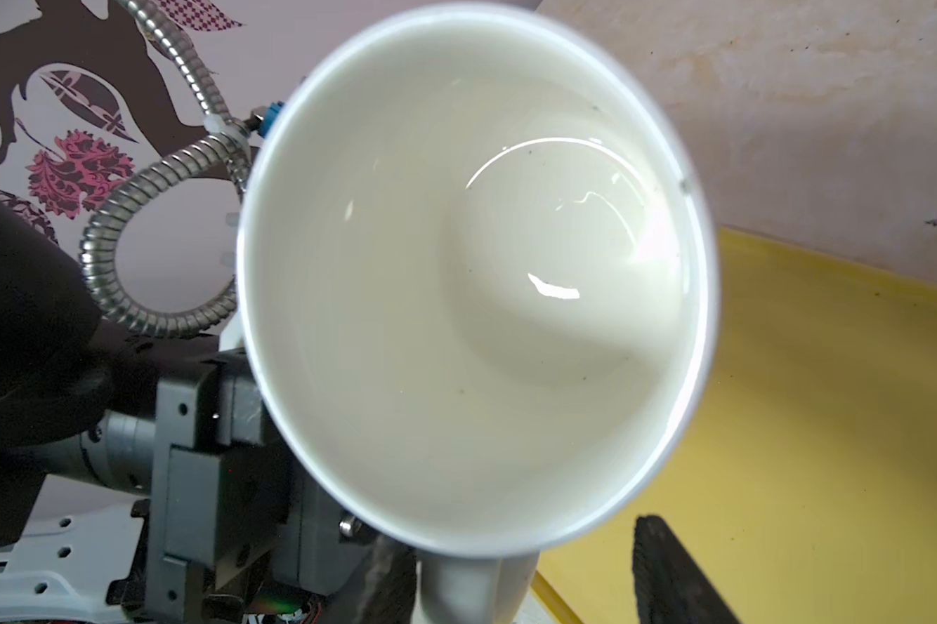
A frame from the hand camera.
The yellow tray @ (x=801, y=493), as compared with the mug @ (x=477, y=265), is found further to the right in the image.
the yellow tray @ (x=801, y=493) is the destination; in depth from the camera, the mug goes farther
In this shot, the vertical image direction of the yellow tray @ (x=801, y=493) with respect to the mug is down.
